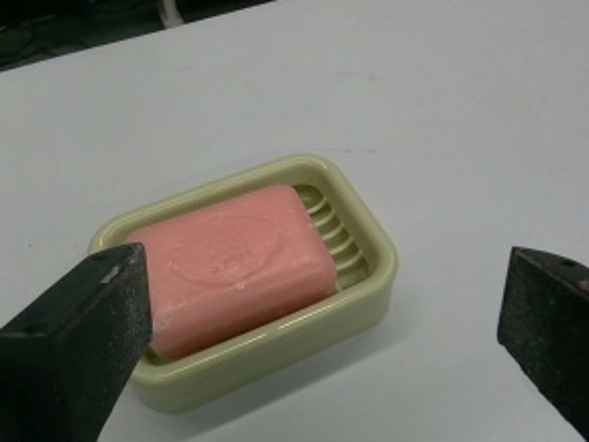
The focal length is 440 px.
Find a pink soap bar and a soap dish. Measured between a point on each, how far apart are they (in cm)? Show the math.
Pink soap bar: pixel (241, 267), depth ≈ 17.0 cm
Soap dish: pixel (178, 383), depth ≈ 16.4 cm
Offset in the image plane ≈ 4.9 cm
Depth offset = 17.0 - 16.4 = 0.6 cm
Total distance = sqrt(offset in the image plane^2 + depth offset^2) = sqrt(4.9^2 + 0.6^2) = 4.9 cm
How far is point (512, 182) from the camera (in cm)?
24.7
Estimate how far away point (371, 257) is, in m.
0.19
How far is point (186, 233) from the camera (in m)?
0.18
